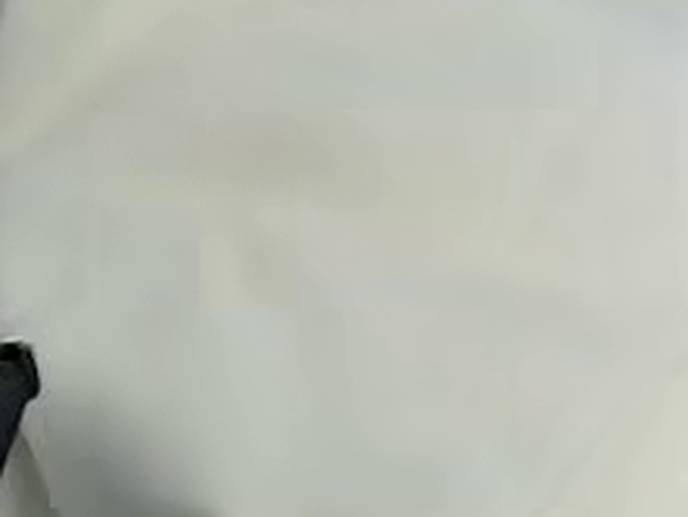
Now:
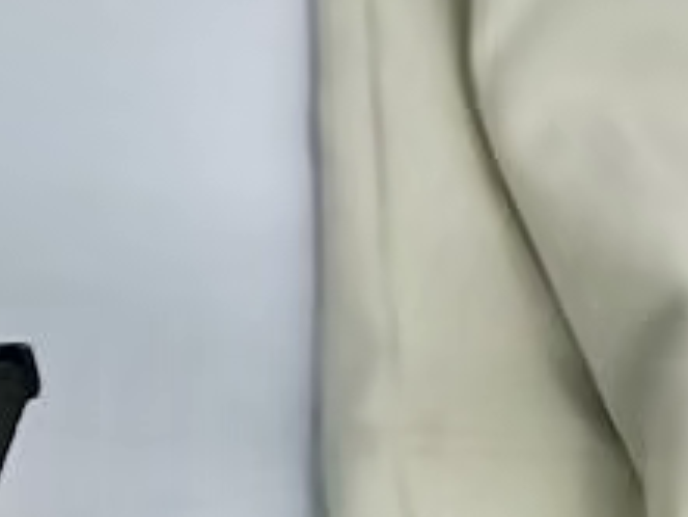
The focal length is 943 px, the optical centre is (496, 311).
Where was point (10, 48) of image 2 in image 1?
out of view
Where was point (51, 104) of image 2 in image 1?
out of view
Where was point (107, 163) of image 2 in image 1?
out of view
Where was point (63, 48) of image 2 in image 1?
out of view
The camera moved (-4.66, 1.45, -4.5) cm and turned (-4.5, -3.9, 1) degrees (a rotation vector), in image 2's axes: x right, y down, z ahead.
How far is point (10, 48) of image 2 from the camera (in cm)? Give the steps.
In image 1: out of view, so can't triangulate
Depth ~ 14.9 cm
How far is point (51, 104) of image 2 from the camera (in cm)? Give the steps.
In image 1: out of view, so can't triangulate
Depth ~ 15.0 cm
